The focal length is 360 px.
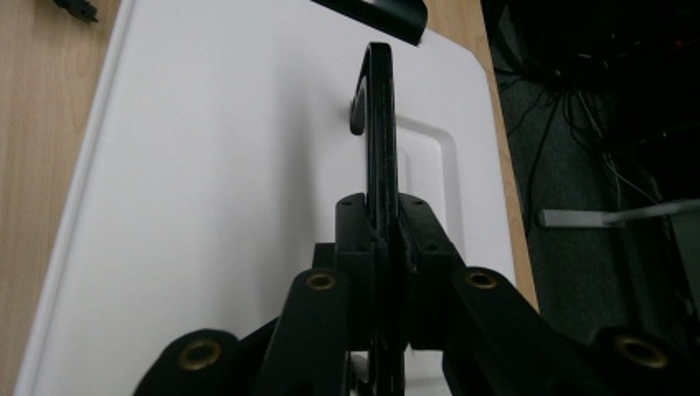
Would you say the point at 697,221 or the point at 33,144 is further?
the point at 697,221

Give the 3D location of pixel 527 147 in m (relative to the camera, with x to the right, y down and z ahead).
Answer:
(0.721, -0.203, 1.447)

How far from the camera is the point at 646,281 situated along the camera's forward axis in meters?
1.577

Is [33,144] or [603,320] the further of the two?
[603,320]

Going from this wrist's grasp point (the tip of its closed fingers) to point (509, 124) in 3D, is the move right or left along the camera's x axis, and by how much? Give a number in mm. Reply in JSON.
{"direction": "right", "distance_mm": 631}

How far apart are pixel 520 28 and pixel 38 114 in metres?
1.771

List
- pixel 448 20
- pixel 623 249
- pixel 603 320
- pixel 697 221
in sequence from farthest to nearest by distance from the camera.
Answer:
pixel 623 249 > pixel 603 320 > pixel 697 221 > pixel 448 20

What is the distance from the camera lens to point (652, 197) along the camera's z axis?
5.439ft

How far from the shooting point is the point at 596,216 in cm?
148.3

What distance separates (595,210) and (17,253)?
1825 mm

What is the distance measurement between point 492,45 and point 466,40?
116.2 cm

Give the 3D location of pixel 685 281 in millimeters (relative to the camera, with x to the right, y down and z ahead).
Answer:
(1495, 372, 1585)

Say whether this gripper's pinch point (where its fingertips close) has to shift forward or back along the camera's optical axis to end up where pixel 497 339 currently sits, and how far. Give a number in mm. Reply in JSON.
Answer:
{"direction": "back", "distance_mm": 56}

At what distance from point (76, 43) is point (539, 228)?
1.457m

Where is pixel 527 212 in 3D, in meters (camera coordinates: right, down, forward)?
(0.683, 0.055, 1.371)

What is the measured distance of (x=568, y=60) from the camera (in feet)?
4.633

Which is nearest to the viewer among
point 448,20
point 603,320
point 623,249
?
point 448,20

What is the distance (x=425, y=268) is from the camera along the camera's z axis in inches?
3.01

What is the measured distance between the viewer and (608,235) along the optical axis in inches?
60.27

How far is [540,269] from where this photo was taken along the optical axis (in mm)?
1333

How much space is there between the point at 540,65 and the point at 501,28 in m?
0.233

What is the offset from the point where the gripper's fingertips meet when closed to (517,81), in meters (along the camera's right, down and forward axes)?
(0.700, -0.496, 1.392)

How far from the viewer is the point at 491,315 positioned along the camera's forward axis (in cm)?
6.2

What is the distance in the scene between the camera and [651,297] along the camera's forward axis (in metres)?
1.569

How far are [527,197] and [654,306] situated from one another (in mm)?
825

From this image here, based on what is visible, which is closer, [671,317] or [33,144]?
[33,144]

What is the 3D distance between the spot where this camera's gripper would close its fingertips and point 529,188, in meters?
1.464
